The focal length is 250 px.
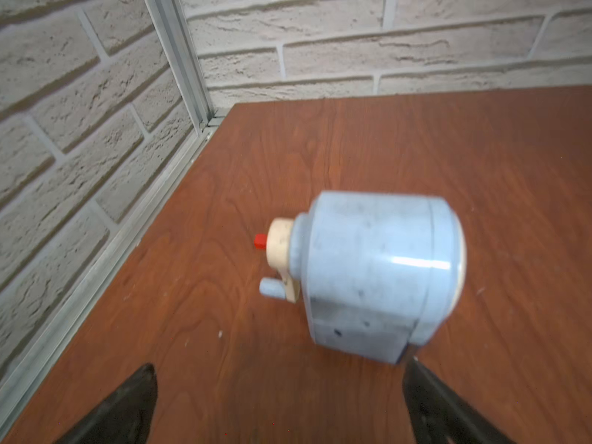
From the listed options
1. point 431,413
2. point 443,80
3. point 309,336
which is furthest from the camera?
point 443,80

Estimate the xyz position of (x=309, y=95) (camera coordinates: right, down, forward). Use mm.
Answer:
(20, -194, 419)

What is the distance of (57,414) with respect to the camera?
14.4 centimetres

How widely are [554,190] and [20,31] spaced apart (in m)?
0.472

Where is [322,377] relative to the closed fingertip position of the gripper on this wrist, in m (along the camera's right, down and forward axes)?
(0.022, 0.033, 0.055)

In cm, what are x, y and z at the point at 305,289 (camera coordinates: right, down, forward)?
(0.4, 2.9, 11.2)

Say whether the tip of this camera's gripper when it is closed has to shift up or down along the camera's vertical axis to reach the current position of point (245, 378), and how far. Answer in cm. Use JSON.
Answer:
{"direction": "down", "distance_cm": 3.6}

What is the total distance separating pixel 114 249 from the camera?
0.974ft

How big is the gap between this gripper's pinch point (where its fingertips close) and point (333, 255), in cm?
4.8

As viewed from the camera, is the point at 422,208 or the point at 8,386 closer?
the point at 422,208

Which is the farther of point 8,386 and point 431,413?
point 8,386

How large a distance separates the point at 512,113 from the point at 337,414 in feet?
1.180

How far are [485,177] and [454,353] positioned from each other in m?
0.167

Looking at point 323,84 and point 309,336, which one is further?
point 323,84

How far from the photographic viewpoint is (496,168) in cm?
25.1

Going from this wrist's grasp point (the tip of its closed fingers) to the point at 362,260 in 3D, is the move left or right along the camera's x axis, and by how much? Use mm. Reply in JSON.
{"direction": "right", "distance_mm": 32}

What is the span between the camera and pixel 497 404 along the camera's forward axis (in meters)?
0.131

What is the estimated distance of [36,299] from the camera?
219 millimetres

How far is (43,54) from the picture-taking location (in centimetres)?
22.1

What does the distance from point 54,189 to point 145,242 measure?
10.3 cm

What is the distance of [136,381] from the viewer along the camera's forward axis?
0.246 ft

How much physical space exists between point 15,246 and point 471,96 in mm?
527

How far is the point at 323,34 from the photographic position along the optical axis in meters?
0.363

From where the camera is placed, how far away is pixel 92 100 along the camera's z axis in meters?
0.267

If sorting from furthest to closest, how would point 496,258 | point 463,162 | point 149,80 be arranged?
point 149,80, point 463,162, point 496,258

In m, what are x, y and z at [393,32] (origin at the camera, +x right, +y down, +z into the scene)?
(0.128, -0.236, 0.350)

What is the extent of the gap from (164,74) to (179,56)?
1.44 inches
